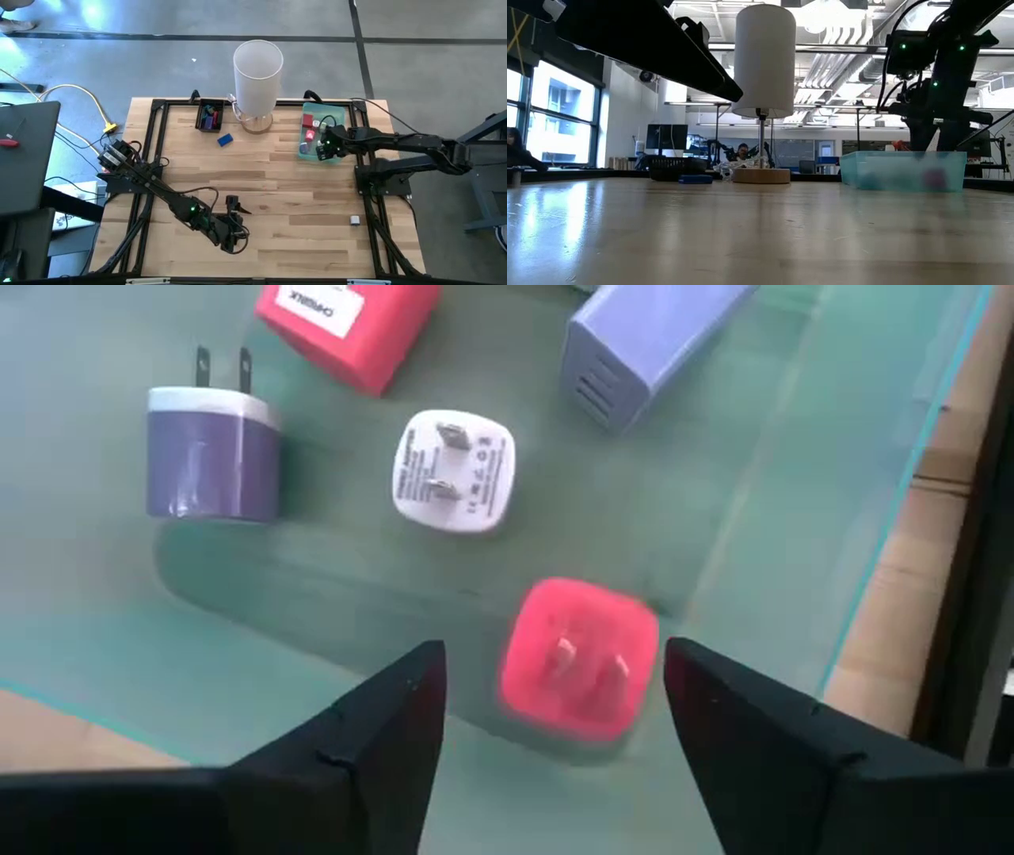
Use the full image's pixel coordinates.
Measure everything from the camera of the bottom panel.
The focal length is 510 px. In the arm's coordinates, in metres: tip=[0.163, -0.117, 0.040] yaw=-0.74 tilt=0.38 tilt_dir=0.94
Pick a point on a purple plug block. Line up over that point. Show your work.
Purple plug block: at (213, 451)
Where the gripper would land: (558, 639)
Offset right in the image ≈ -0.092 m
Offset up in the image ≈ 0.050 m
Image right, in the arm's axes = (cos(yaw), sin(yaw)) = (cos(-0.74), sin(-0.74)) = (0.738, -0.674)
Image up, in the arm's axes = (-sin(yaw), cos(yaw)) = (0.674, 0.738)
Move = offset right × image right + offset up × image up = -0.092 × (0.738, -0.674) + 0.050 × (0.674, 0.738) = (-0.034, 0.099) m
Goal = tip + move = (0.163, -0.117) + (-0.034, 0.099) = (0.129, -0.018) m
Distance to move = √((-0.034)² + 0.099²) = 0.105 m
Lined up before moving (within 0.02 m)? 0.105 ≥ 0.02, so no
